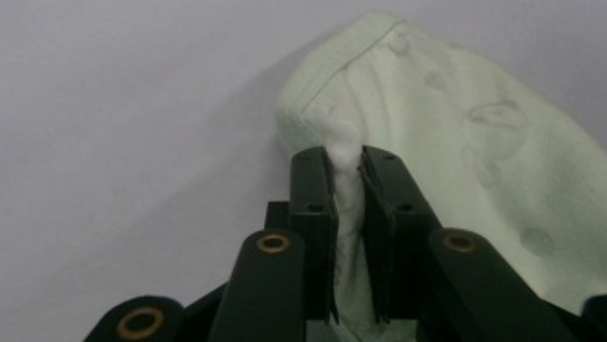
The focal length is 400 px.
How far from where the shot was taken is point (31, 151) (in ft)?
0.412

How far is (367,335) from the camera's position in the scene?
0.087 meters

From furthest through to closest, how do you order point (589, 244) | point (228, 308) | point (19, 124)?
point (19, 124) → point (589, 244) → point (228, 308)

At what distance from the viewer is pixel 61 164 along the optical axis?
12.5 centimetres

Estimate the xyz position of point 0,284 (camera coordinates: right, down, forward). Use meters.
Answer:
(-0.083, 0.031, 0.109)

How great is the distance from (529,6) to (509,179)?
0.128m

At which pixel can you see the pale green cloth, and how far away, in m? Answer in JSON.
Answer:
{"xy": [502, 166], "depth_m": 0.120}

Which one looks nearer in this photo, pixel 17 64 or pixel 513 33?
pixel 17 64

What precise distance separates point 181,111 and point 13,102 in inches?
2.17

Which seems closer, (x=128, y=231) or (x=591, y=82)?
(x=128, y=231)

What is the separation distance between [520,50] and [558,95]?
0.027m

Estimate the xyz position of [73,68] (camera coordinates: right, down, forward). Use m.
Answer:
(-0.083, -0.037, 0.141)

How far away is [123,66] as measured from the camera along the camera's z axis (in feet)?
0.474

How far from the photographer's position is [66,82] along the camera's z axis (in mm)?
138

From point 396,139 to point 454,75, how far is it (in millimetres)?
38

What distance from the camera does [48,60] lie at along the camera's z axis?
141mm

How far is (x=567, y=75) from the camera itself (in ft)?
0.589

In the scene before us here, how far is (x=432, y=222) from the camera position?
0.070 m
